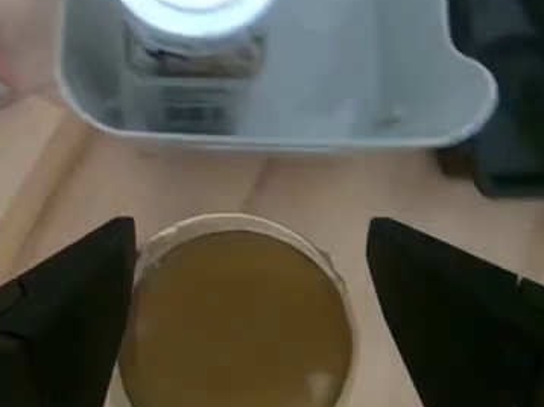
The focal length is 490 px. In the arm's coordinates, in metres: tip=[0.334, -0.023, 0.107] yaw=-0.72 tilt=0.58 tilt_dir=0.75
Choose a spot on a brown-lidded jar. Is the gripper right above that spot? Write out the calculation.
Brown-lidded jar: at (239, 328)
Where the gripper would land: (252, 244)
Offset right in the image ≈ -0.003 m
Offset up in the image ≈ -0.019 m
Image right, in the arm's axes = (cos(yaw), sin(yaw)) = (cos(-0.72), sin(-0.72)) = (0.752, -0.659)
Image up, in the arm's axes = (-sin(yaw), cos(yaw)) = (0.659, 0.752)
Move = offset right * image right + offset up * image up = -0.003 * (0.752, -0.659) + (-0.019) * (0.659, 0.752) = (-0.015, -0.012) m
Target = tip + move = (0.334, -0.023) + (-0.015, -0.012) = (0.319, -0.035) m
Length of the move = sqrt((-0.015)^2 + (-0.012)^2) = 0.019 m
Lined up (within 0.02 m)? 0.019 < 0.02, so yes
